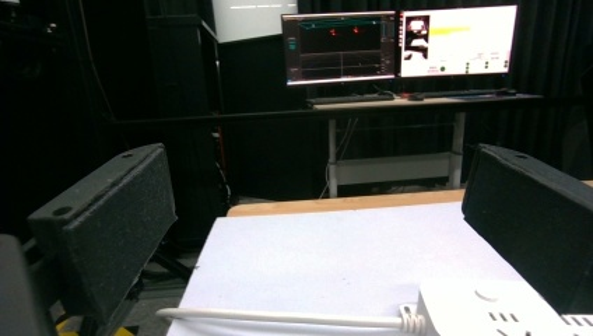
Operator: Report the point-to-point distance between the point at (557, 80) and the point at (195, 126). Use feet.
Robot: About 8.9 ft
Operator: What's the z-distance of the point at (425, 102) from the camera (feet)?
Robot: About 4.3 ft
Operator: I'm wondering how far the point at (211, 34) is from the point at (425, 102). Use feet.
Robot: About 4.1 ft
